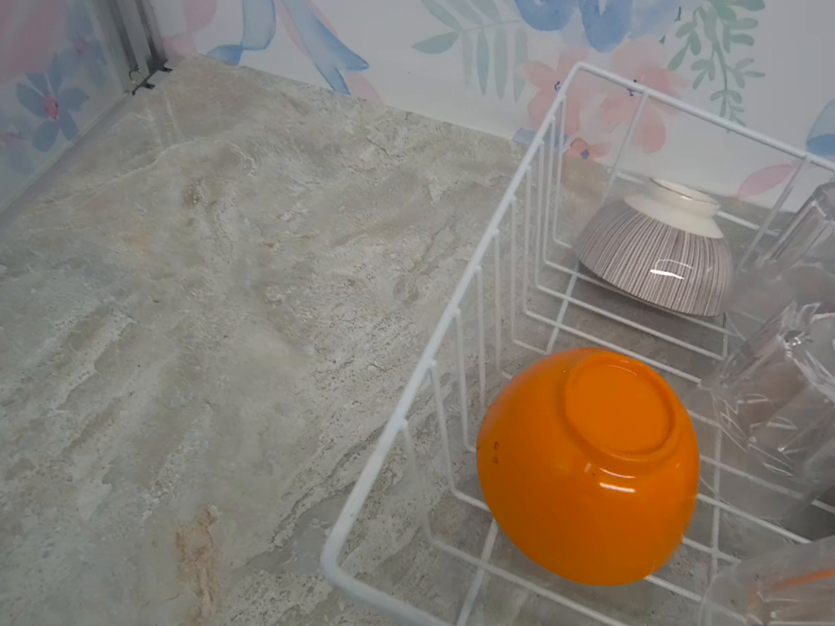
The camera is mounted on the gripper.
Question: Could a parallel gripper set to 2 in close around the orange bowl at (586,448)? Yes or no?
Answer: No

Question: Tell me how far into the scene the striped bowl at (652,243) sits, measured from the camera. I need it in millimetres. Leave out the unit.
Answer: 335

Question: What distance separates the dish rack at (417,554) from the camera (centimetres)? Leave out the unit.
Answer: 25.6

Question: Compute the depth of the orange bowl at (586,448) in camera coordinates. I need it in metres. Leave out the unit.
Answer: 0.182

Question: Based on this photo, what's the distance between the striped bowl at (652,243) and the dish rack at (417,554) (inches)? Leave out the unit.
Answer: 9.0

